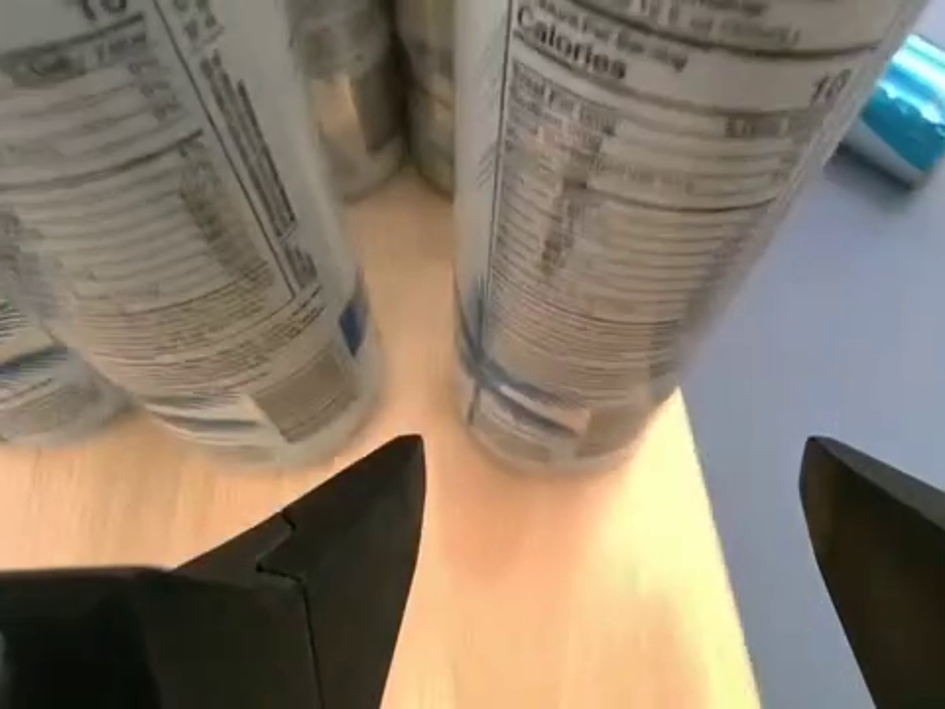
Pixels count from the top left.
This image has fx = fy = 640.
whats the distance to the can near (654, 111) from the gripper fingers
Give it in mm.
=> The Euclidean distance from the gripper fingertips to the can near (654, 111) is 61 mm.
